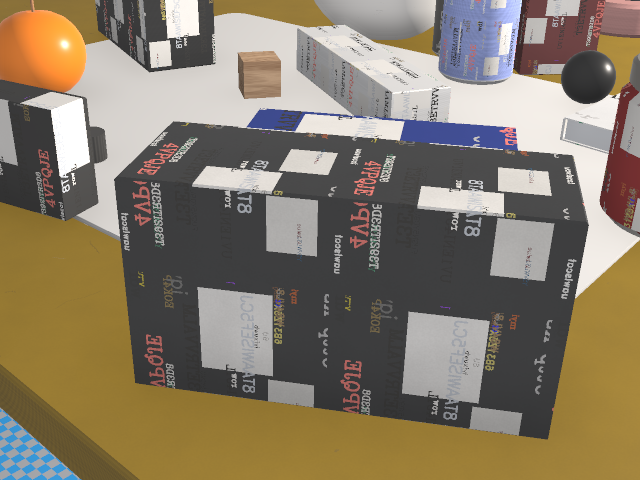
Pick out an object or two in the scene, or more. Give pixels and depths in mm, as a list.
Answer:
- cube (259,74): 670 mm

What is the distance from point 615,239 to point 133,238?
0.283 meters

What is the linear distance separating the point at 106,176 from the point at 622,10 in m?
0.612

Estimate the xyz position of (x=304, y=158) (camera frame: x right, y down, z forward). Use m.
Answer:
(-0.006, -0.032, 0.324)

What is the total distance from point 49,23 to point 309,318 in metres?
0.424

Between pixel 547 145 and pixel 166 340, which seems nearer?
pixel 166 340

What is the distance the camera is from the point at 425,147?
0.337 meters

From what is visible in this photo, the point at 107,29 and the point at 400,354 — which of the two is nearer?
the point at 400,354

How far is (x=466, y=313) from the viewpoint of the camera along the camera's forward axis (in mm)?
303

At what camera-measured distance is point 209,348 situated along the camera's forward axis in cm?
33.2

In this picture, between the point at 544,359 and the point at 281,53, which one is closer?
the point at 544,359

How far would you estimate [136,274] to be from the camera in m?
0.322

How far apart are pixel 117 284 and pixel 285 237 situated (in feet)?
0.491

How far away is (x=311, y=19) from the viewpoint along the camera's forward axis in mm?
943

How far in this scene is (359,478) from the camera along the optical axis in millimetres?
302

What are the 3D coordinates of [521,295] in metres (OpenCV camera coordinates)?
(0.072, 0.020, 0.295)

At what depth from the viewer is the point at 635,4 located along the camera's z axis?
0.882 metres

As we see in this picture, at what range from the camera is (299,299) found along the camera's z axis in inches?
12.34
